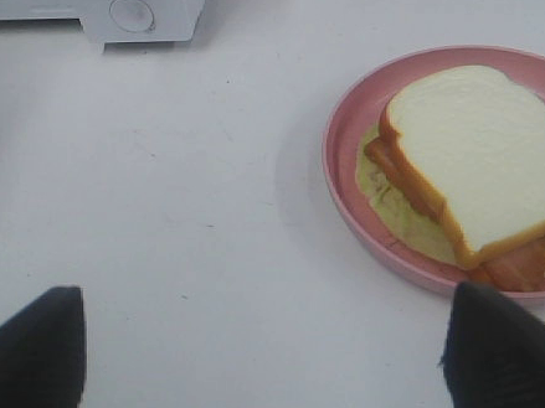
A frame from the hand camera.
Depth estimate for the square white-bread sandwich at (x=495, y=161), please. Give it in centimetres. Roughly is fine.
37
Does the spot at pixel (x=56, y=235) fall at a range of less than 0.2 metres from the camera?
No
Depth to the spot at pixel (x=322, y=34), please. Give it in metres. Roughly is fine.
0.54
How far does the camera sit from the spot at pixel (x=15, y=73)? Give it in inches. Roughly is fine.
21
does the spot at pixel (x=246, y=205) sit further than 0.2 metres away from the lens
Yes
